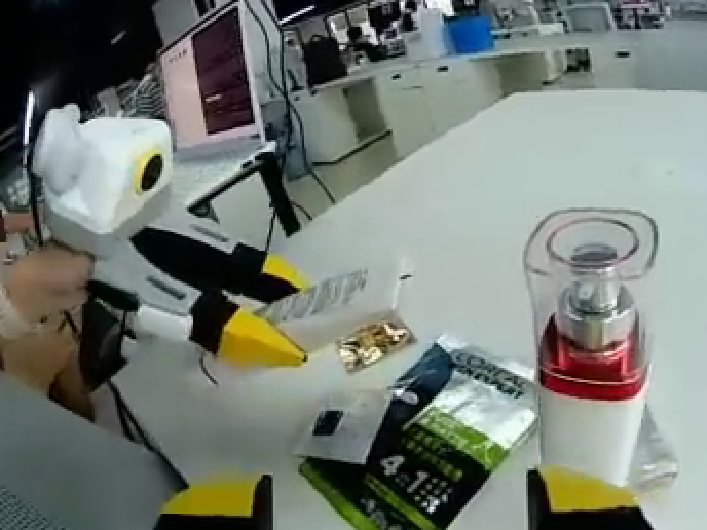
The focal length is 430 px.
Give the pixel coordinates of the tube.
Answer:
[336,290]

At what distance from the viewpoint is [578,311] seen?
11.1 cm

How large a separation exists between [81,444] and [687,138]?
84.8 centimetres

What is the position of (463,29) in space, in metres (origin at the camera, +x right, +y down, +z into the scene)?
(0.689, -1.584, 2.528)

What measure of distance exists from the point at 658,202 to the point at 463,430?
0.360 m

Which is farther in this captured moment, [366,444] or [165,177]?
[366,444]

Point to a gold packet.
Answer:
(373, 339)

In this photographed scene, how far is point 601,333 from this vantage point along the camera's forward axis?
0.109 m

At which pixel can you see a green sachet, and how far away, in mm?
(436, 448), 248 mm

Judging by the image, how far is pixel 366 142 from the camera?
157.43 inches

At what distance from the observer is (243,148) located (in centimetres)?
64.2

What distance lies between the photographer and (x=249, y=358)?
230 mm

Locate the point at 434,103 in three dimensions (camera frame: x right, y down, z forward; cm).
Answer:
(53.2, -110.9, 278.8)

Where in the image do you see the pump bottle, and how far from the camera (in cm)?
(588,350), 11.3 cm

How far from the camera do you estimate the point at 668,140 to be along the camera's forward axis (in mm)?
529

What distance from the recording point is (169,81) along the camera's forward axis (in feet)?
2.476

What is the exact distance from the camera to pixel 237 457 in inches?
11.86

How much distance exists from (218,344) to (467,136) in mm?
723

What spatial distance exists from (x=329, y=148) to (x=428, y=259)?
347.0 cm

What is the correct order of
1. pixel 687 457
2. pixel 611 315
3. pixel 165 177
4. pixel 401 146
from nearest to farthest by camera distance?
1. pixel 611 315
2. pixel 687 457
3. pixel 165 177
4. pixel 401 146

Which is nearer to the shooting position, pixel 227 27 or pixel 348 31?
pixel 227 27
